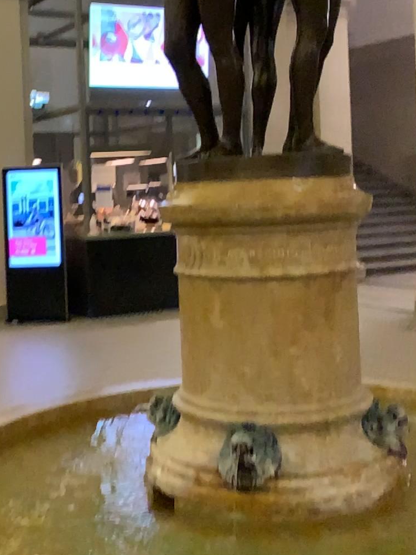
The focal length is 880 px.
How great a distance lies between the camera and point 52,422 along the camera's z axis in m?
2.86

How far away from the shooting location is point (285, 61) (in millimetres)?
2112

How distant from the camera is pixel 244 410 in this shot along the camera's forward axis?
81.6 inches

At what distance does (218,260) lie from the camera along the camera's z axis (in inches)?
81.7

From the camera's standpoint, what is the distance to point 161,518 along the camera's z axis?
86.1 inches

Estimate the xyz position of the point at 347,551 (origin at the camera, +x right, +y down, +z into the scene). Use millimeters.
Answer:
(306, 599, 2060)

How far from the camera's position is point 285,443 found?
2065mm

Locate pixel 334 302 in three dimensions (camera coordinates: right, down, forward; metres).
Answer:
(0.30, 0.06, 2.11)

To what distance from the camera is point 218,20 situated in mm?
2035

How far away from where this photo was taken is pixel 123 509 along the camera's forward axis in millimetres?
2251

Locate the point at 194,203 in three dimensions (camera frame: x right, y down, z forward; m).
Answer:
(-0.03, -0.17, 2.06)

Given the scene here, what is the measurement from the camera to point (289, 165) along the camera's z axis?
2.04 metres
